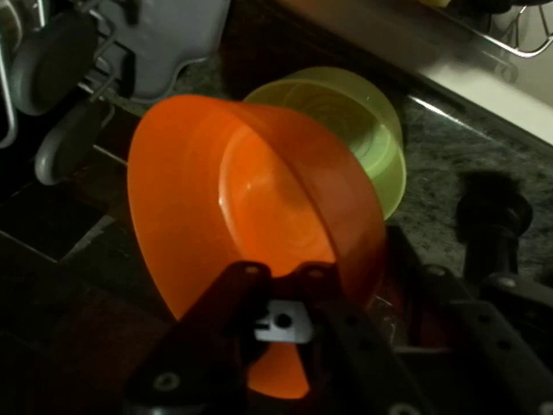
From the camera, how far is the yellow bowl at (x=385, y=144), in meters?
That's 0.257 m.
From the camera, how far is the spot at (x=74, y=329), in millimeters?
The spot at (x=74, y=329) sits about 260 mm away.
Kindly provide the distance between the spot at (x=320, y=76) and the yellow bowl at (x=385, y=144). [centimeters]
Estimated: 5.7 cm.
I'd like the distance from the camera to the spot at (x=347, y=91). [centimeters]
About 23.3 cm.
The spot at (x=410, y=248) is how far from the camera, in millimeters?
Depth: 143 mm.
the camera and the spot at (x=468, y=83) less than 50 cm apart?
Yes.
